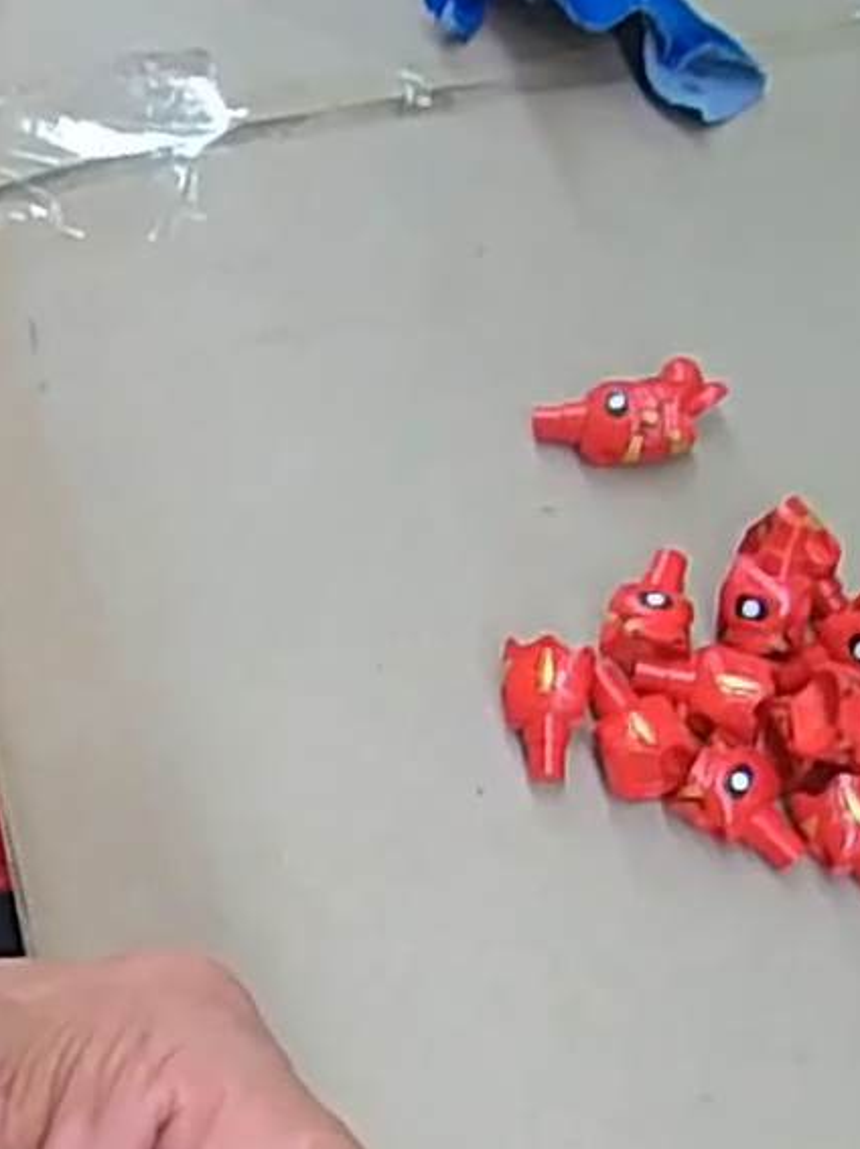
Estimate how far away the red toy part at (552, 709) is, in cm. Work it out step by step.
Edges: (549, 634), (541, 785)
True size ≈ 2.8 cm
Size in the image = √((549 - 541)² + (785 - 634)²) = 151 px
Focal length ≈ 1540 px
Distance from the camera = focal length × true size / size in the image = 1540 × 2.8 / 151 = 28.6 cm
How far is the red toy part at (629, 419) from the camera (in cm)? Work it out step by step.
Edges: (538, 444), (723, 382)
True size ≈ 3.9 cm
Size in the image = √((723 - 538)² + (444 - 382)²) = 195 px
Distance from the camera = focal length × true size / size in the image = 1540 × 3.9 / 195 = 30.8 cm
